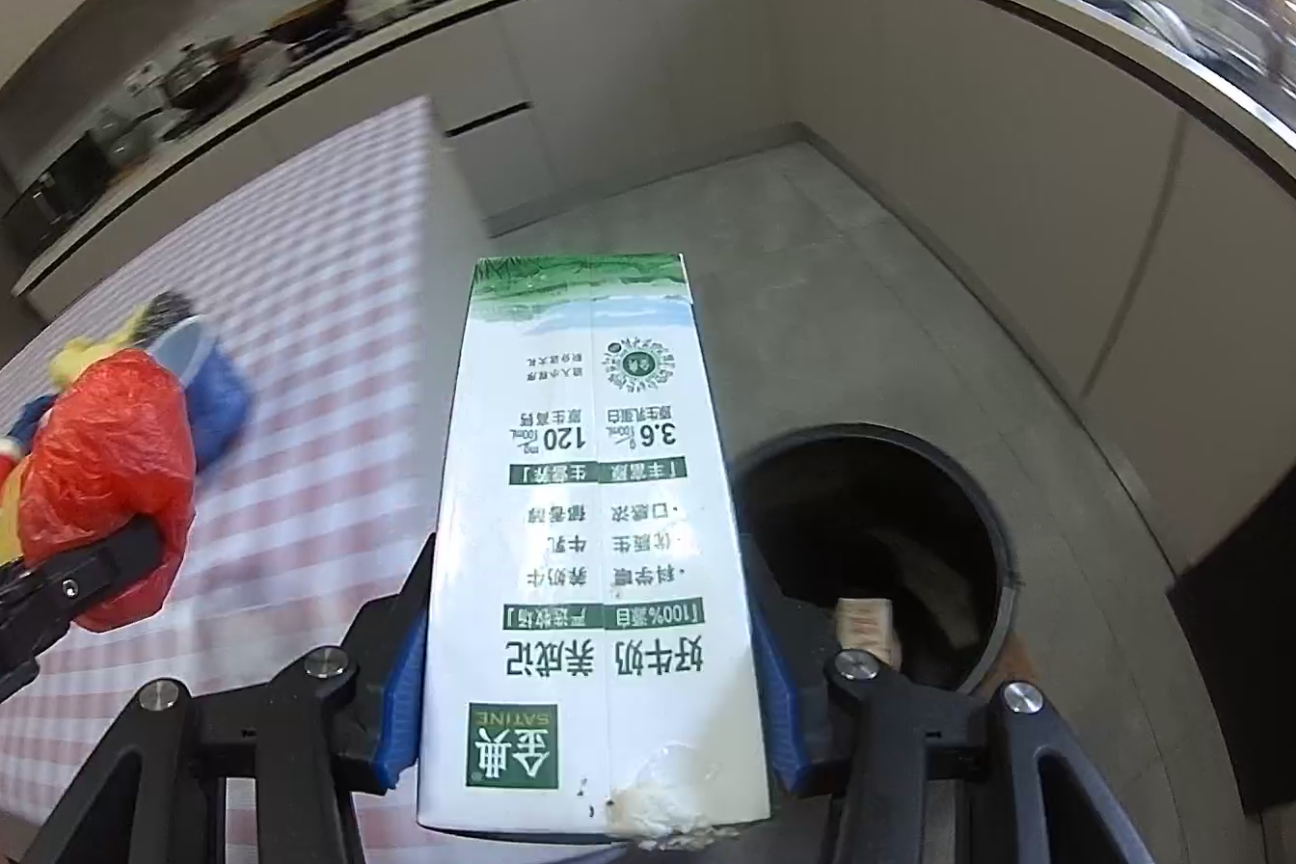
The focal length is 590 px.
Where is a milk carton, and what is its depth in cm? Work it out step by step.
Position in the image: (596, 552)
Endpoints: (435, 550), (738, 546)
Apparent size = √((738 - 435)² + (550 - 546)²) = 303 px
Physical size ≈ 4.9 cm
Depth = focal length × physical size / apparent size = 590 × 4.9 / 303 = 9.5 cm
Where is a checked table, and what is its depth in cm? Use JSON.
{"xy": [311, 349], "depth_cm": 31.8}
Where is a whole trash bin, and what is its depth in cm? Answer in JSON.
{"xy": [1001, 552], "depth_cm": 31.9}
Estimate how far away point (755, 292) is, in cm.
149.2
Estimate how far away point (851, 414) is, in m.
1.184
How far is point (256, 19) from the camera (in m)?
1.616
